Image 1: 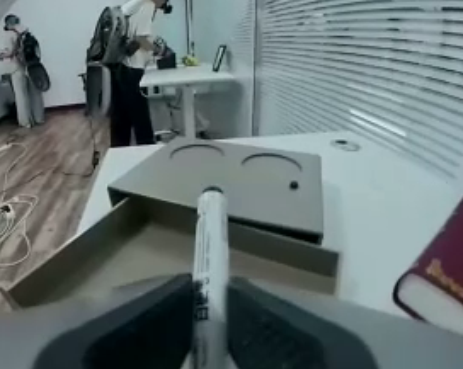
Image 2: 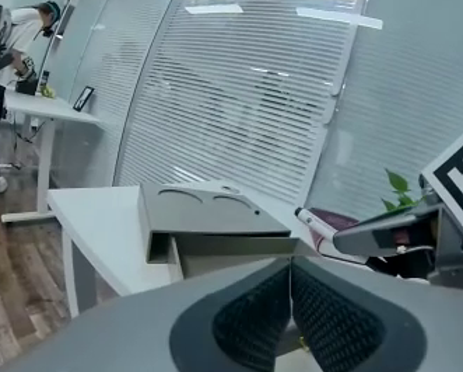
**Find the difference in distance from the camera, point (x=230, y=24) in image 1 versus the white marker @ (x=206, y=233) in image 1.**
Point (x=230, y=24) in image 1 sits deeper in the scene than the white marker @ (x=206, y=233) in image 1, by 1.36 m.

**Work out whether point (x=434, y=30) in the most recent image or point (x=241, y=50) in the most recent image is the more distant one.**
Seen from the camera, of point (x=434, y=30) in the most recent image and point (x=241, y=50) in the most recent image the further one is point (x=241, y=50) in the most recent image.

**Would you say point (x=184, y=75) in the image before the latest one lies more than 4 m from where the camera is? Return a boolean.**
False

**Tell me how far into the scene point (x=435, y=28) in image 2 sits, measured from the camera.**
The camera is separated from point (x=435, y=28) in image 2 by 0.40 m.

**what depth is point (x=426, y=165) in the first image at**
Looking through the camera, point (x=426, y=165) in the first image is about 0.45 m away.

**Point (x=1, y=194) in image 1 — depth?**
The z-distance from the camera to point (x=1, y=194) in image 1 is 1.59 m.

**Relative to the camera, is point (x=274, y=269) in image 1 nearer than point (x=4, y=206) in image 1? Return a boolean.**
True

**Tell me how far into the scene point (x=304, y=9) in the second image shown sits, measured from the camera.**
The distance between the lens and point (x=304, y=9) in the second image shown is 0.65 m.

